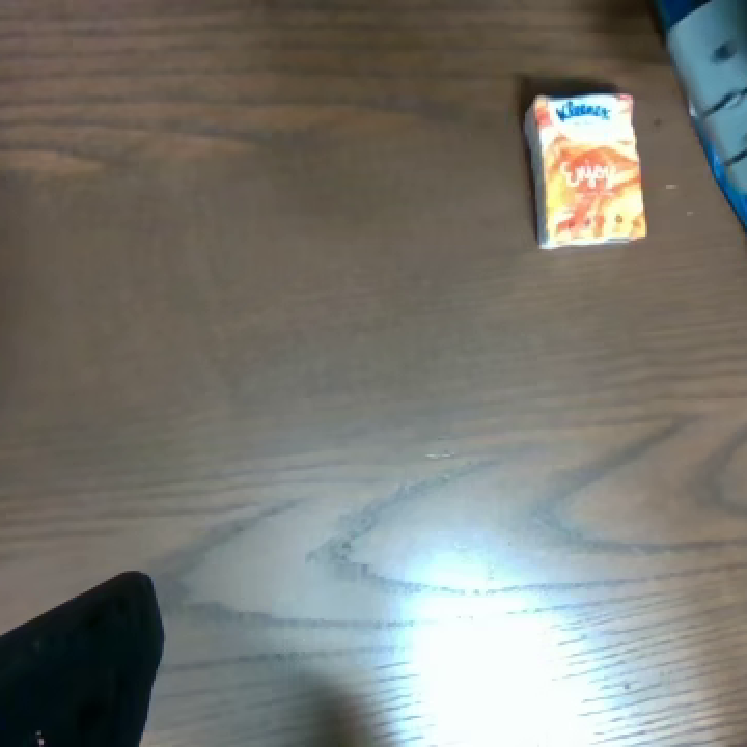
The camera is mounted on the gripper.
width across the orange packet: 5.3cm.
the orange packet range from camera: 33.5cm.
